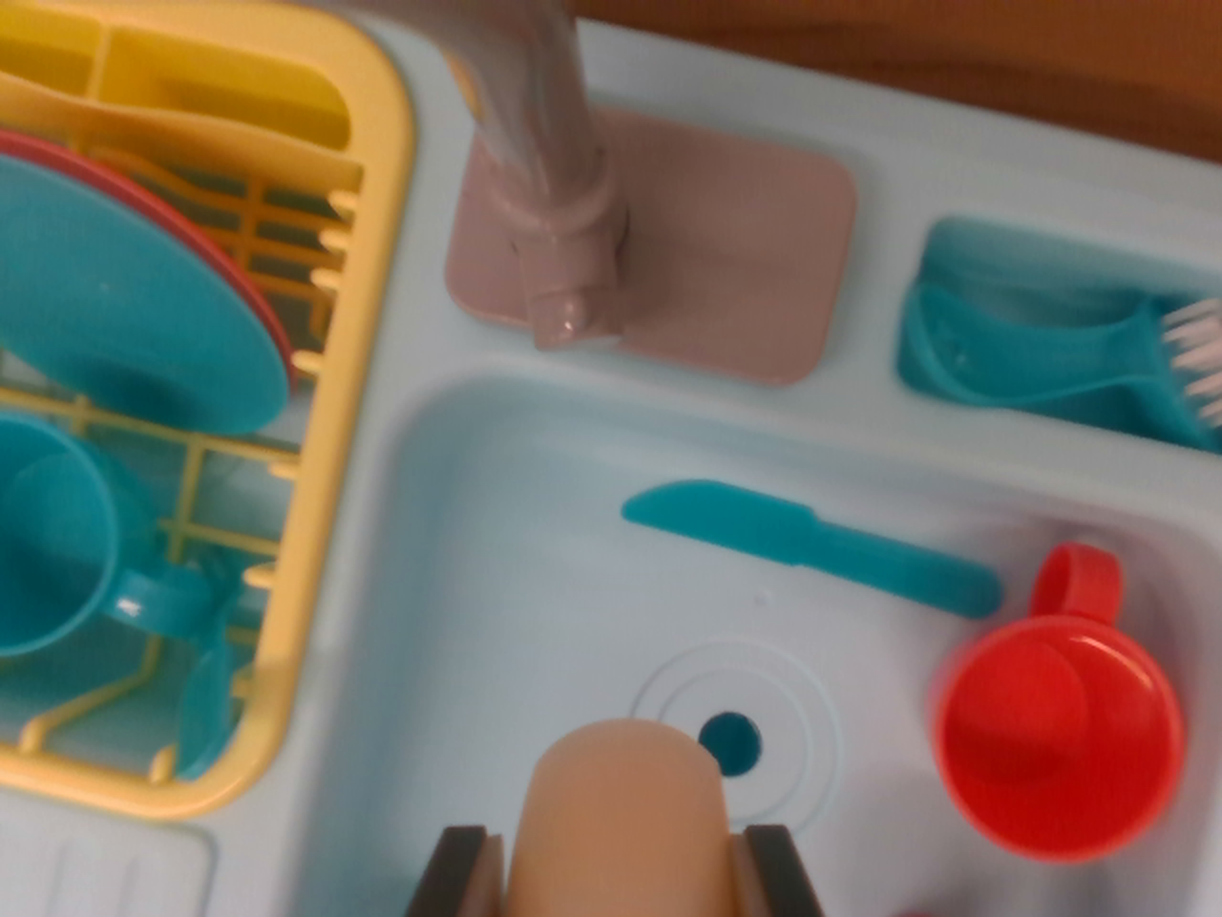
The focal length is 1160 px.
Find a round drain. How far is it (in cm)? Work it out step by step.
Location: (730, 744)
Opposite edges: (683, 652), (821, 803)
Span in pixels = √((821 - 683)² + (803 - 652)²) = 205 px
Actual span ≈ 5.6 cm
Depth = focal length · actual span / span in pixels = 1160 · 5.6 / 205 = 31.7 cm
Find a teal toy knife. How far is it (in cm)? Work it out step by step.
Location: (810, 541)
Opposite edges: (643, 492), (1001, 594)
Span in pixels = √((1001 - 643)² + (594 - 492)²) = 372 px
Actual span ≈ 10.2 cm
Depth = focal length · actual span / span in pixels = 1160 · 10.2 / 372 = 31.8 cm
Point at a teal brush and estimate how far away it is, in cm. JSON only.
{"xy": [1070, 344], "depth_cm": 27.9}
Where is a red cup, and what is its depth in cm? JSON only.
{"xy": [1056, 725], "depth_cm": 31.9}
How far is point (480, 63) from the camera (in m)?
0.141
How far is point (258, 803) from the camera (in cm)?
26.8
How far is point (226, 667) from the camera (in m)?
0.265
